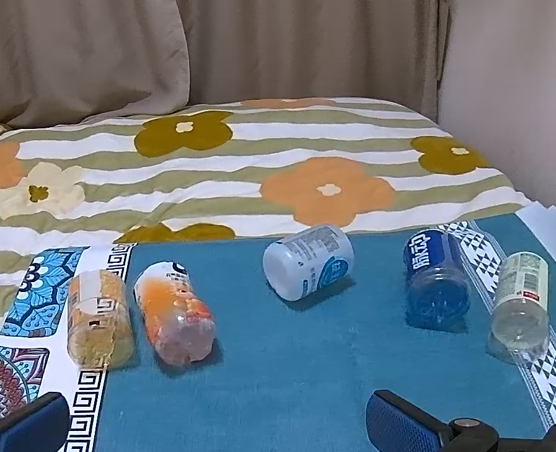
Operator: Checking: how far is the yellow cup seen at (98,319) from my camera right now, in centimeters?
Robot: 36.5 centimeters from the camera.
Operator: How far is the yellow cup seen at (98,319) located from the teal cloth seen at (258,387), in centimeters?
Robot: Around 15.0 centimeters, point to point.
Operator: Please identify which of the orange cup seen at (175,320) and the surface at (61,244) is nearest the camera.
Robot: That would be the orange cup seen at (175,320).
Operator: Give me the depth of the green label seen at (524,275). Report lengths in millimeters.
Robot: It's 418 millimeters away.
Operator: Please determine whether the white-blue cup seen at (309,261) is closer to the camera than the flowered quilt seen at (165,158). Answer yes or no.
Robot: yes
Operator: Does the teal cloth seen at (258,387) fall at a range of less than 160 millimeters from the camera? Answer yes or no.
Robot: no
